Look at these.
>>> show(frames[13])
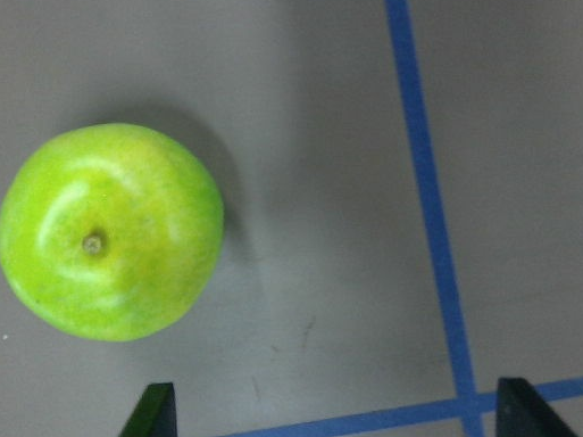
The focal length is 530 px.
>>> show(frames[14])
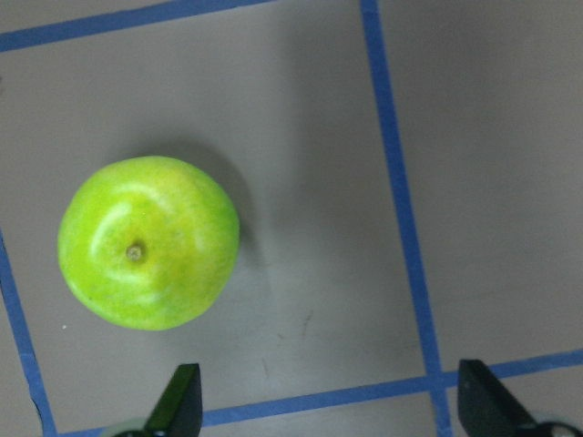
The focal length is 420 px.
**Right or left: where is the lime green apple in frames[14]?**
left

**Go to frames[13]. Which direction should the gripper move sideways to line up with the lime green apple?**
left

